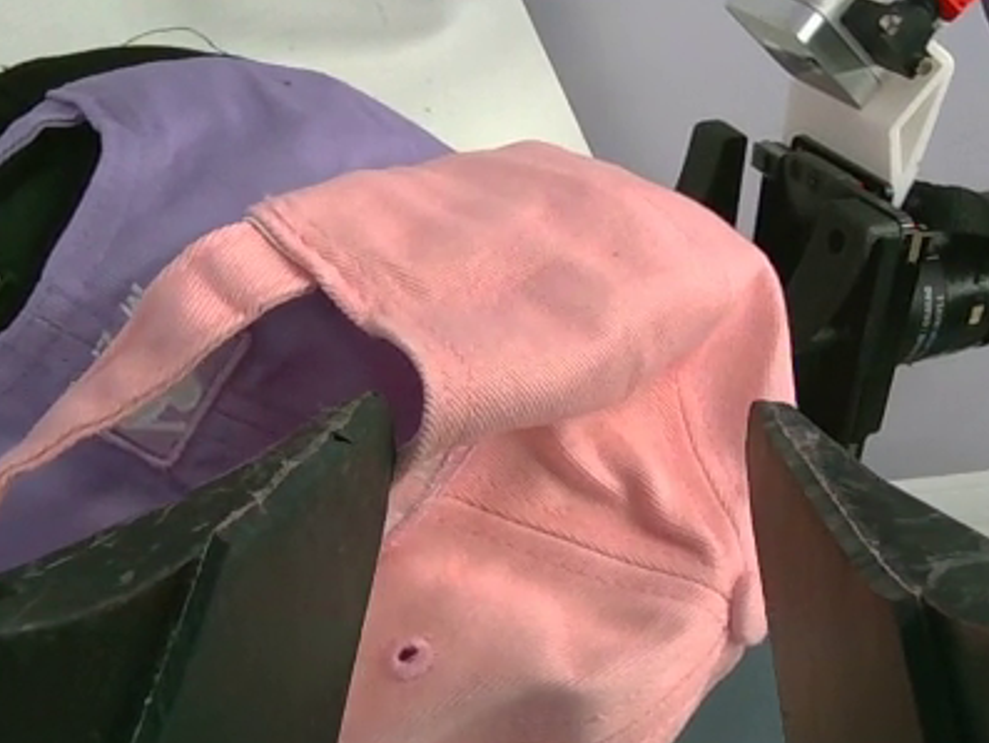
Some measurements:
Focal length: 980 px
* **fingers to the pink hat at (x=589, y=327) forward along the gripper's axis (cm):** 2.9
* **sideways offset of the pink hat at (x=589, y=327) from fingertips (cm):** 0.3 right
